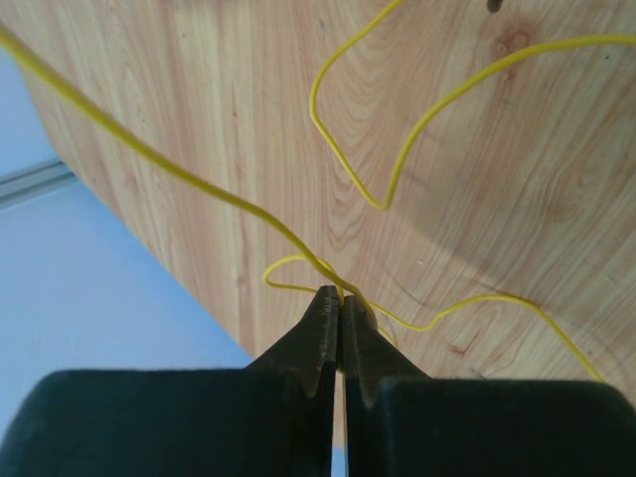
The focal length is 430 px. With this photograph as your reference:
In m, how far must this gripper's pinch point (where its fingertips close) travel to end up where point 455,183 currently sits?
0.058

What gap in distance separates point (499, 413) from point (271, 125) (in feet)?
0.666

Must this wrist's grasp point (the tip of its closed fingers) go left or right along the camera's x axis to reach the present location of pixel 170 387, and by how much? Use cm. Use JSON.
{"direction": "left", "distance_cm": 2.0}

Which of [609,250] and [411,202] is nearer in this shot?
[609,250]

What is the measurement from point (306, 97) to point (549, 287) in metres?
0.125

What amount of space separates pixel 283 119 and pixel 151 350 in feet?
1.152

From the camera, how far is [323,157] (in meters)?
0.200

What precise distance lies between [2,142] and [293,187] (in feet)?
1.807

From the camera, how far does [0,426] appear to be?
0.407 metres

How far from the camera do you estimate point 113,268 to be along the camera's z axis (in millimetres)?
539

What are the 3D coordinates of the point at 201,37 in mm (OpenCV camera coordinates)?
(-60, -105, 227)

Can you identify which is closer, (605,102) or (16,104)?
(605,102)

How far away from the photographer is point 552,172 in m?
0.125

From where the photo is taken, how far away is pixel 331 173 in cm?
20.1

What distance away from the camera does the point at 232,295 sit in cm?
37.9

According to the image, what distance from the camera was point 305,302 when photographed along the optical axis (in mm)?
283

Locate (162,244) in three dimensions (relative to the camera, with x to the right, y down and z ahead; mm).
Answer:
(-163, 7, 461)

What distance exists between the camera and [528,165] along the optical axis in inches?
5.08

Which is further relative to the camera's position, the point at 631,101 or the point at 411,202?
the point at 411,202

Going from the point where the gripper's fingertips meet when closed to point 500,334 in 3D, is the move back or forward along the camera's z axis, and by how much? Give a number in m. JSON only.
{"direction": "forward", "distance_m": 0.021}

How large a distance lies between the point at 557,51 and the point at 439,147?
4.9 cm

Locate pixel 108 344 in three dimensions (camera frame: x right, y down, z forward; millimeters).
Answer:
(-224, 114, 470)

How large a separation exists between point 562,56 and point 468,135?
37 millimetres

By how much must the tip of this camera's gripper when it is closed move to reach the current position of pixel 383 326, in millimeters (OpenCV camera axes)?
(27, 27, 81)

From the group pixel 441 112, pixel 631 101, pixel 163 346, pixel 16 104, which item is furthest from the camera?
pixel 16 104

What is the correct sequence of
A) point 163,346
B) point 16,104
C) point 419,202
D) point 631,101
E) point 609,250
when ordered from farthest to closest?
point 16,104, point 163,346, point 419,202, point 609,250, point 631,101

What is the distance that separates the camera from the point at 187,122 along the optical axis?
285mm
